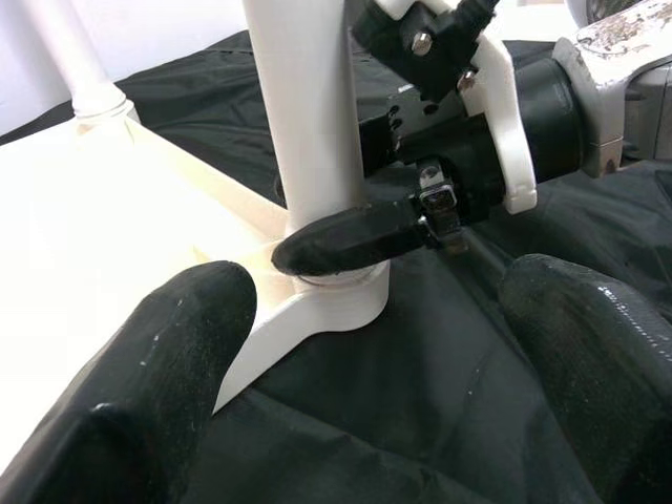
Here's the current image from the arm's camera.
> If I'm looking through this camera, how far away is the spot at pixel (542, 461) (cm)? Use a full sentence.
From the lens, the spot at pixel (542, 461) is about 15.3 cm away.
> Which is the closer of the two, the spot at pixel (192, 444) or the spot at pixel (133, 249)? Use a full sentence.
Looking at the spot at pixel (192, 444) and the spot at pixel (133, 249), what sits nearer the lens is the spot at pixel (192, 444).
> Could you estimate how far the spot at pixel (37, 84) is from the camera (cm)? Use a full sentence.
The estimated depth of the spot at pixel (37, 84) from the camera is 41.2 cm.
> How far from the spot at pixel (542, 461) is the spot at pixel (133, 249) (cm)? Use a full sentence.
From the spot at pixel (133, 249) to the spot at pixel (542, 461) it is 23.2 cm.
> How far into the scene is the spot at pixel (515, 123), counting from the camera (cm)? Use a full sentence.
The distance from the camera to the spot at pixel (515, 123) comes out to 13.1 cm.
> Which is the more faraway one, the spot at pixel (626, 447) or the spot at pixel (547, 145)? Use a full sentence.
Measured from the camera, the farther of the spot at pixel (626, 447) and the spot at pixel (547, 145) is the spot at pixel (547, 145).
